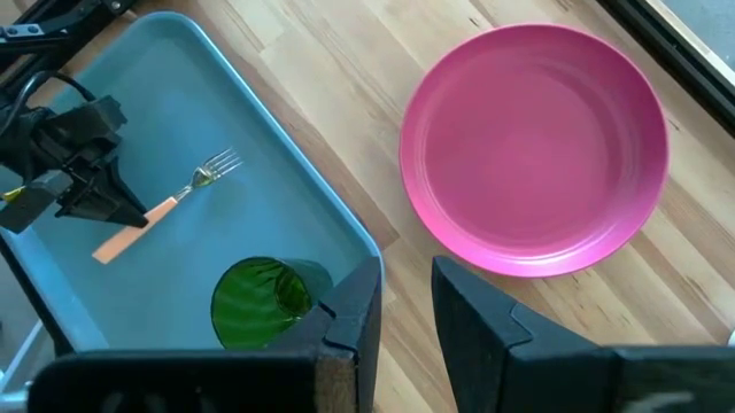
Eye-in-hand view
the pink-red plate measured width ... 9.8 inches.
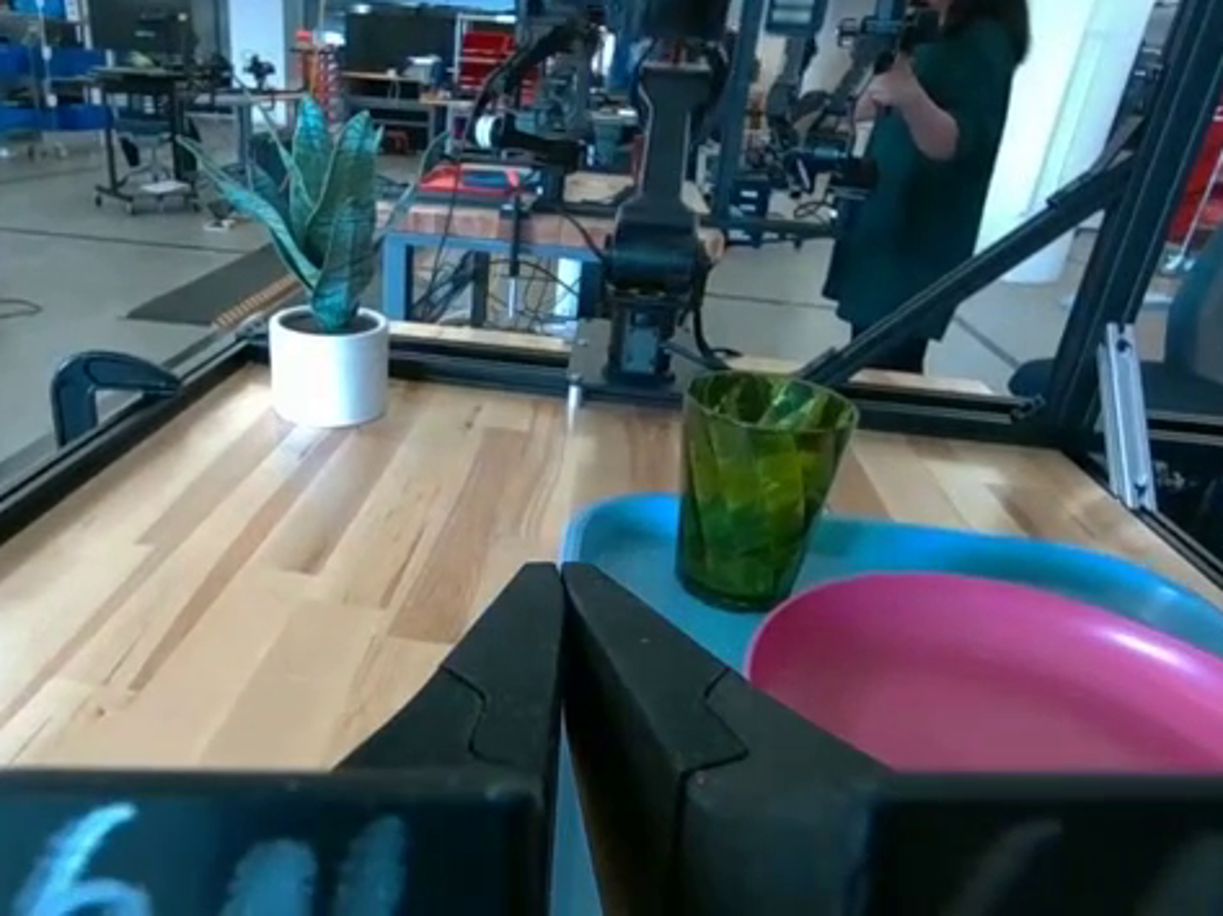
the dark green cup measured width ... 3.0 inches.
